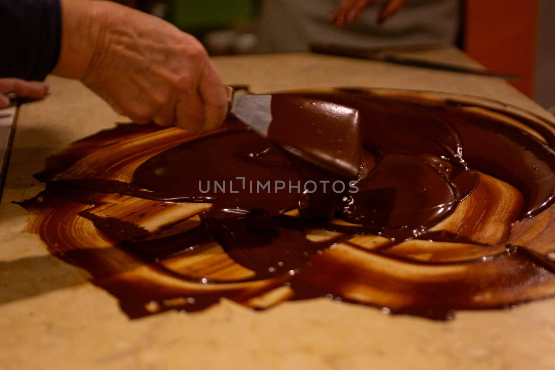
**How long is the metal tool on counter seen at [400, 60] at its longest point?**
32.2 cm

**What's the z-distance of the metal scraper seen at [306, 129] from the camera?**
77.4 cm

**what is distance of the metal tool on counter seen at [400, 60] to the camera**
117.9 cm

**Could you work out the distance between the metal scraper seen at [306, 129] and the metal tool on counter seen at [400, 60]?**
45.2 cm

